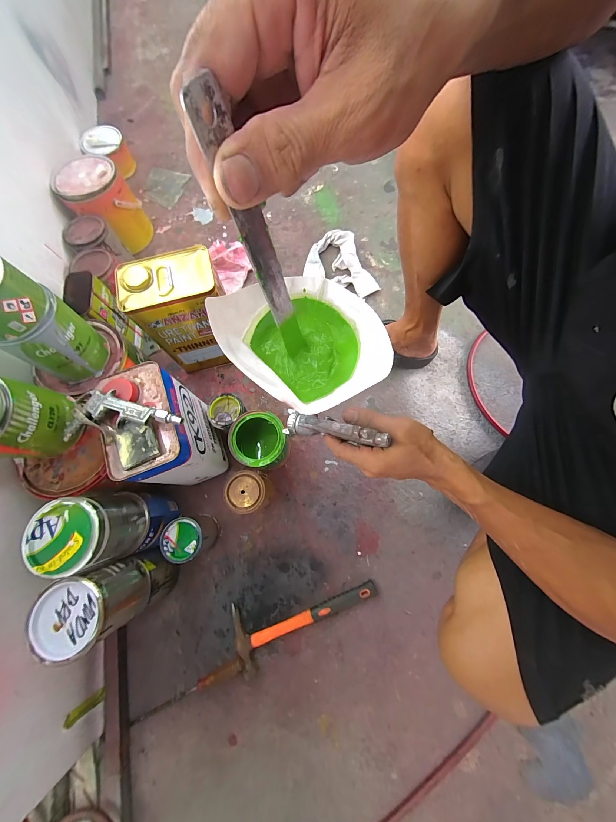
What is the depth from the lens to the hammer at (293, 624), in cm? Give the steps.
Edges: (232, 619), (378, 593)
Actual size across the view ≈ 28.3 cm
Size in pixels = √((378 − 232)² + (619 − 593)²) = 148 px
Focal length ≈ 280 px
Depth = focal length × actual size ÷ size in pixels = 280 × 28.3 ÷ 148 = 53.5 cm
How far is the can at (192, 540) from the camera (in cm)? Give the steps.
Edges: (159, 538), (217, 538)
Actual size across the view ≈ 11.4 cm
Size in pixels = 217 − 159 = 58 px
Depth = focal length × actual size ÷ size in pixels = 280 × 11.4 ÷ 58 = 55.0 cm
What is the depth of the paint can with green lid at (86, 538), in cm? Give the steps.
Edges: (21, 546), (149, 522)
Actual size across the view ≈ 20.4 cm
Size in pixels = √((149 − 21)² + (546 − 522)²) = 130 px
Depth = focal length × actual size ÷ size in pixels = 280 × 20.4 ÷ 130 = 43.9 cm
